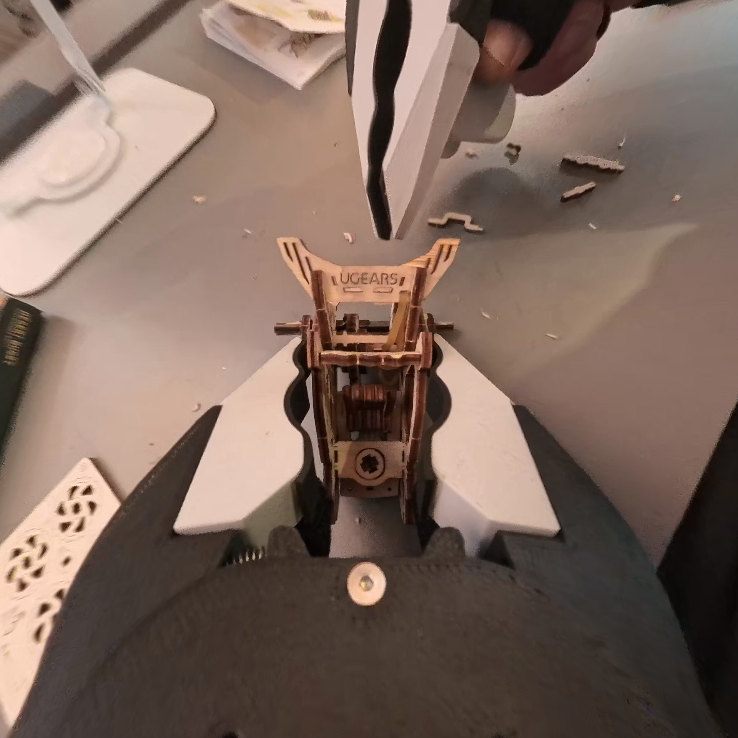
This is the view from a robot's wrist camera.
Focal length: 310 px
<question>Between the point at (562,522) and the point at (664,407), which is at greater depth?</question>
<answer>the point at (664,407)</answer>
<question>What distance separates the point at (216,635) from the camera?</question>
<answer>around 0.044 m</answer>
<question>depth from camera for the point at (160,508)</question>
<answer>around 0.064 m</answer>
<question>Camera distance of the point at (666,532)?</question>
<answer>around 0.123 m</answer>
